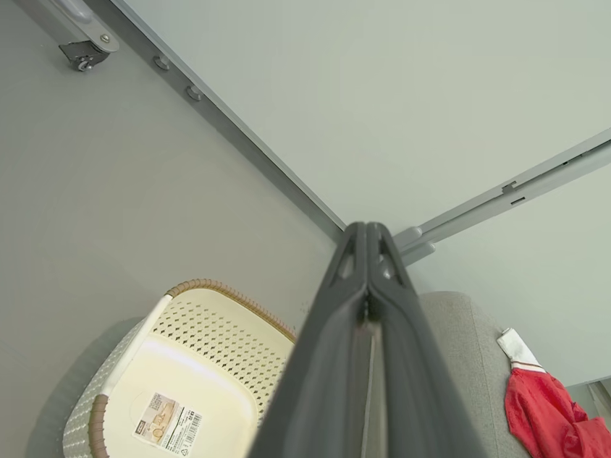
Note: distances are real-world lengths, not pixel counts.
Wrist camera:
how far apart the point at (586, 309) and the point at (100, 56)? 53.8 inches
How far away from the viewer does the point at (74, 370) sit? 18.6 inches
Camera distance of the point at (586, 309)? 38.4 inches
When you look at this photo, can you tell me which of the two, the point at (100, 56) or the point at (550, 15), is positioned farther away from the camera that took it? the point at (100, 56)
